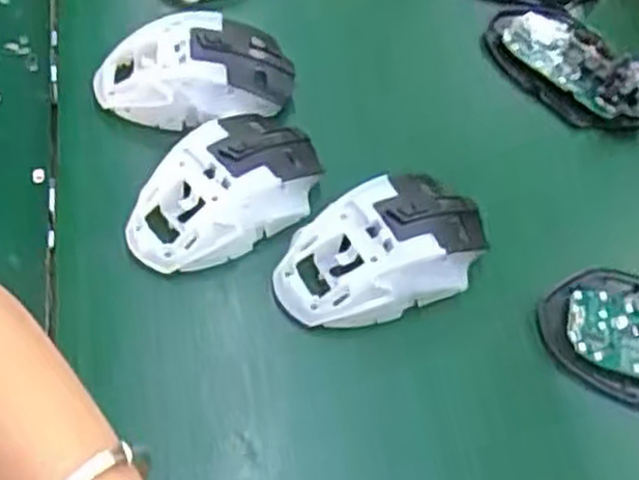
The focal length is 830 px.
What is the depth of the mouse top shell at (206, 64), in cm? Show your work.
Opposite edges: (93, 96), (291, 61)
Physical span ≈ 11.7 cm
Span in pixels = √((291 - 93)² + (96 - 61)²) = 201 px
Depth = focal length × physical span / span in pixels = 830 × 11.7 / 201 = 48.3 cm
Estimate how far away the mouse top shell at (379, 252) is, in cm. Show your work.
Opposite edges: (273, 295), (479, 210)
Physical span ≈ 11.4 cm
Span in pixels = √((479 - 273)² + (295 - 210)²) = 223 px
Depth = focal length × physical span / span in pixels = 830 × 11.4 / 223 = 42.4 cm
